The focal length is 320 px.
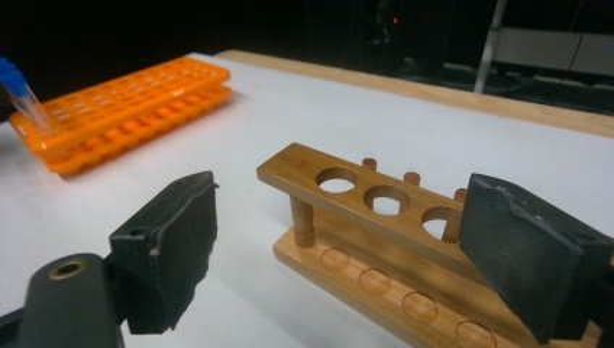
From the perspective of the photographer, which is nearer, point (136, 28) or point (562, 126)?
point (562, 126)

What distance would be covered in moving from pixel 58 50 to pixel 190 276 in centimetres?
118.7

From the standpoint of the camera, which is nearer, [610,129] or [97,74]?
[610,129]

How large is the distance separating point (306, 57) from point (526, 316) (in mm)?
1751

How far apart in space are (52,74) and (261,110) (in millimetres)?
891

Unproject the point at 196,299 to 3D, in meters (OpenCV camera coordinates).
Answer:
(-0.076, 0.086, 0.216)

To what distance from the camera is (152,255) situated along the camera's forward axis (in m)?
0.061

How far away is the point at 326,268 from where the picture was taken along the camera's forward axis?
20.8cm

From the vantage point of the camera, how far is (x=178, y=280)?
0.070m

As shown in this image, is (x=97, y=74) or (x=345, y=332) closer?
(x=345, y=332)

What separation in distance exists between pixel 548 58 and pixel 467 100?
4.354 ft

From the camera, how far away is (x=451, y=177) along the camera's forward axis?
11.56 inches

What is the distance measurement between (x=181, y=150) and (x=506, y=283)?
0.359m

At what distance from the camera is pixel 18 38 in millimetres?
851

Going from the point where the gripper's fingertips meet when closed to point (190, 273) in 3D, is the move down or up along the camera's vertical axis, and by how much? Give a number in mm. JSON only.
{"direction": "down", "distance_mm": 17}

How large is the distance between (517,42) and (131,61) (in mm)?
1644

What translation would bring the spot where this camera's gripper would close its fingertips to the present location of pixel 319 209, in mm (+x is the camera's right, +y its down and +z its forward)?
(2, 22, 139)

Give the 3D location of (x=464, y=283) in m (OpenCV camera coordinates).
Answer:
(0.095, 0.066, 0.188)

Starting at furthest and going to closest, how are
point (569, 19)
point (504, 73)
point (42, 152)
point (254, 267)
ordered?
point (504, 73), point (569, 19), point (42, 152), point (254, 267)

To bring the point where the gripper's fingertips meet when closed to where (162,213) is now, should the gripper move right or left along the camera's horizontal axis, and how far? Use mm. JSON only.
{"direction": "left", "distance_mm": 40}

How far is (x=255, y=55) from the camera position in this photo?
69.4cm

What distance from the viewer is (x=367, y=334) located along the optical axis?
18.7 centimetres

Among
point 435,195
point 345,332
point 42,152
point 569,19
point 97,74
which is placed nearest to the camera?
point 435,195

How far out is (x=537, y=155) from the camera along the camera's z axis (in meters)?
0.309

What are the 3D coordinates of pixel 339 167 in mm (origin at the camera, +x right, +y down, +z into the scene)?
(19, -3, 178)

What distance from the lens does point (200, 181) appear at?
0.085 meters

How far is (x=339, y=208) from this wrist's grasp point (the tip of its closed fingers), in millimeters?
45
